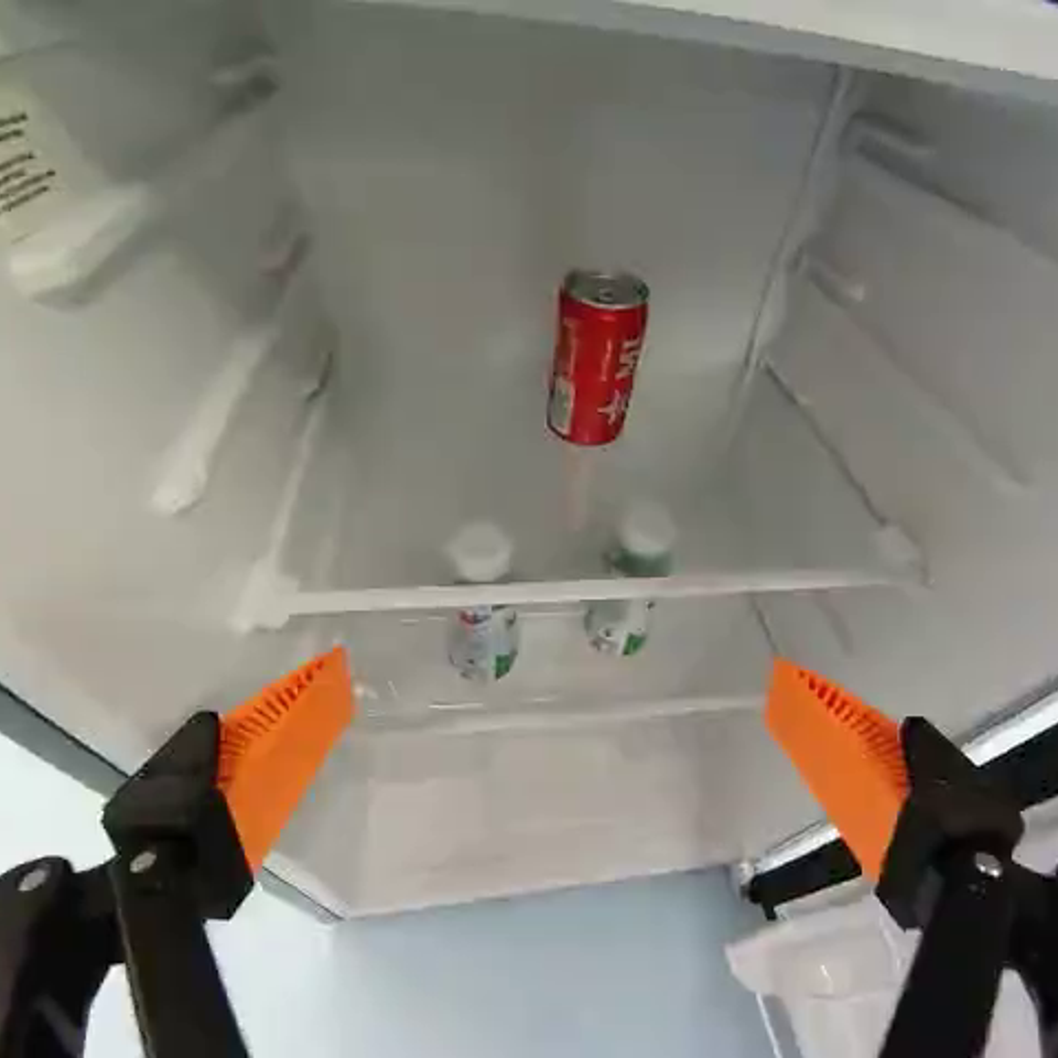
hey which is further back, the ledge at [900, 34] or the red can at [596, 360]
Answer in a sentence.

Between the ledge at [900, 34] and the red can at [596, 360], the greater distance from the camera belongs to the red can.

